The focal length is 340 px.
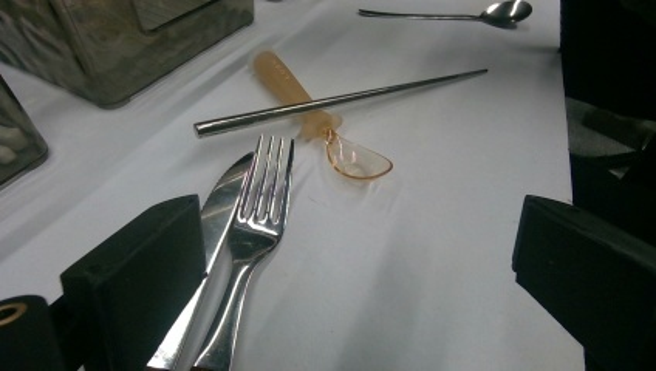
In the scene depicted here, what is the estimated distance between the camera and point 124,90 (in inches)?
7.48

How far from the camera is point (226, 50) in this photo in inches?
9.69

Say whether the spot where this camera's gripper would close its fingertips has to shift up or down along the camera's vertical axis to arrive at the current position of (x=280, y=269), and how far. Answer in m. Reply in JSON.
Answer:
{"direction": "down", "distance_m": 0.030}

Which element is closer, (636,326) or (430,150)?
(636,326)

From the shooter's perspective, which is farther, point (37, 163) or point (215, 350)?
point (37, 163)

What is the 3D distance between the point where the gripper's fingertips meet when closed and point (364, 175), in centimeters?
7.3

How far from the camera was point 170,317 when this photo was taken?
0.243 ft

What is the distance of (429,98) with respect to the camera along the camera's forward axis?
0.790 ft

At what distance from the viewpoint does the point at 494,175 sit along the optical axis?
19.8 centimetres

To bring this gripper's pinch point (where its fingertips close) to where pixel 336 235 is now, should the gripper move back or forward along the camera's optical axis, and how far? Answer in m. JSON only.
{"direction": "forward", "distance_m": 0.045}

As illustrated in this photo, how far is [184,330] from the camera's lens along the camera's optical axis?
4.69 inches

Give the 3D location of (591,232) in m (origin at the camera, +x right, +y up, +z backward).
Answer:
(0.052, -0.009, -0.066)

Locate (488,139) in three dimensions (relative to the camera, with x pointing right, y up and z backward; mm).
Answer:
(106, 30, -219)

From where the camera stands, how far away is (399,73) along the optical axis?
0.844 ft

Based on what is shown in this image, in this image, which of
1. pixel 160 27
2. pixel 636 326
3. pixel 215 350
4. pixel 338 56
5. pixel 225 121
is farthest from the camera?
pixel 338 56

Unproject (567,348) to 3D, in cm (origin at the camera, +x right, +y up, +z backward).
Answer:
(9.9, -6.7, -13.7)

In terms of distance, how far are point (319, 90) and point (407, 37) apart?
124 mm

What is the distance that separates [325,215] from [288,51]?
15.2 centimetres

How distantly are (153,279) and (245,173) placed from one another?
108 mm

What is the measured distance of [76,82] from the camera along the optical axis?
7.21 inches

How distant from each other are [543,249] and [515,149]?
16.5 cm

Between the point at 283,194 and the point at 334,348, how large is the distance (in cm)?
7.5

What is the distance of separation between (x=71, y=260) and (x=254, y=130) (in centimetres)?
10.7

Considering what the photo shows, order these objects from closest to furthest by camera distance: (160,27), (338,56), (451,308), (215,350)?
(215,350), (451,308), (160,27), (338,56)

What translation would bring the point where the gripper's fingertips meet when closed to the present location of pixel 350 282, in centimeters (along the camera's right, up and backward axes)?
(0.0, -3.5, -3.1)

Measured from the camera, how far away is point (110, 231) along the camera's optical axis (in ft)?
0.471

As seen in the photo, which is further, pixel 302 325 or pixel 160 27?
pixel 160 27
